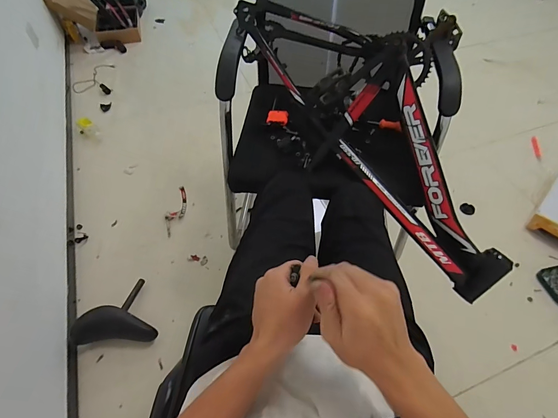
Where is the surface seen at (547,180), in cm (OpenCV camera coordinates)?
(109.3, -11.7, 135.7)

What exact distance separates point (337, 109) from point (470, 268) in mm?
531

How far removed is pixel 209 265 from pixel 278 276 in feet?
2.651

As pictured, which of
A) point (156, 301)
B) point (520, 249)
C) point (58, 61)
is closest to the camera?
point (156, 301)

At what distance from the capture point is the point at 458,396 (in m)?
0.938

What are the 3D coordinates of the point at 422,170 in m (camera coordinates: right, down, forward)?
(0.313, -0.083, 0.727)

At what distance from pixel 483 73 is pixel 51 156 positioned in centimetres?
228.6

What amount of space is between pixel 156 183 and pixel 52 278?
1.770 feet

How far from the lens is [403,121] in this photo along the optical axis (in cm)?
74.2

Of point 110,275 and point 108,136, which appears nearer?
point 110,275

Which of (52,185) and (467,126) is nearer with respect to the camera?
(52,185)

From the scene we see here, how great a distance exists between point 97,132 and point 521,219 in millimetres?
1835

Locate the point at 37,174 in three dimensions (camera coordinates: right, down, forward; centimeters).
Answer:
(-84.9, -12.2, 117.4)

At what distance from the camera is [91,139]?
60.74 inches

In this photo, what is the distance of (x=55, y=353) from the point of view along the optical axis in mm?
857

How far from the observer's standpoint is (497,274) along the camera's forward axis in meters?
0.684

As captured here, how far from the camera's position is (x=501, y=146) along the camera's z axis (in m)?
1.526

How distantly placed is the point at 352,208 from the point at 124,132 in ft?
4.401

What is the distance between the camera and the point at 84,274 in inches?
44.11

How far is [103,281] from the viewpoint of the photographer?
109.7 cm

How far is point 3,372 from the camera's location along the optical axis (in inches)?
28.24

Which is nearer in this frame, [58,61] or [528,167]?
[528,167]

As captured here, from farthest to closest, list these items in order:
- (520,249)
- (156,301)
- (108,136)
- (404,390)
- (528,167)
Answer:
(108,136), (528,167), (520,249), (156,301), (404,390)
